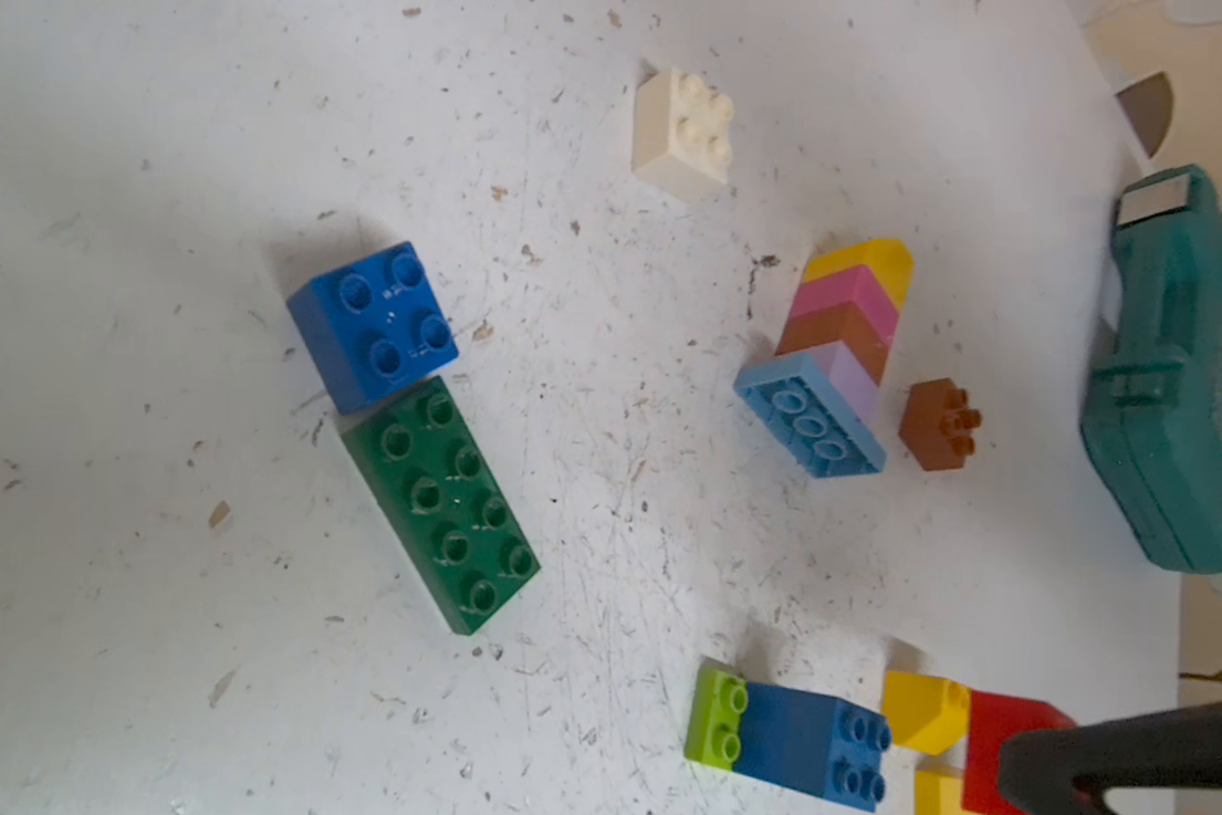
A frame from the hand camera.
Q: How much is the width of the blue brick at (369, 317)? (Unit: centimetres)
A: 3.5
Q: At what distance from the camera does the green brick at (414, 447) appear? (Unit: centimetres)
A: 19.8
